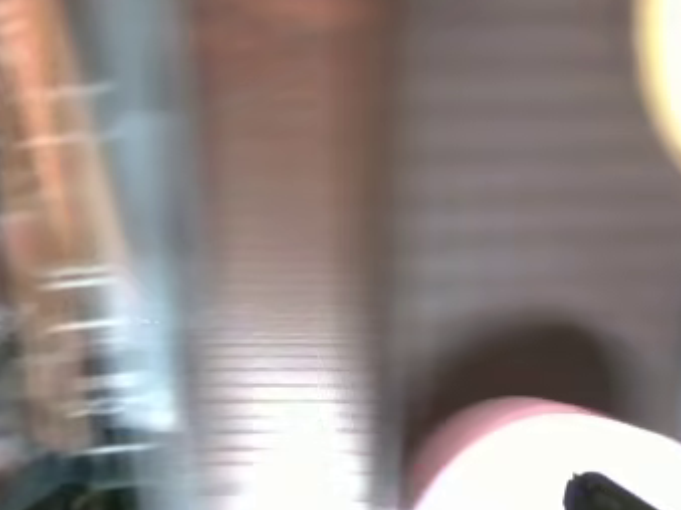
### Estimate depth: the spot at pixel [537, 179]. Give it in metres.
0.276 m

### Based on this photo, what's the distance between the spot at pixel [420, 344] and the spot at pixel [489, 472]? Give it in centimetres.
5.9 cm

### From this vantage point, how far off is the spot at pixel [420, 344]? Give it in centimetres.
28.1 cm

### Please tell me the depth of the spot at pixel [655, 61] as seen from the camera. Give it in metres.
0.269 m

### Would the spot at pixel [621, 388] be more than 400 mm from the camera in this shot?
no

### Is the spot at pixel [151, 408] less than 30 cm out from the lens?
yes

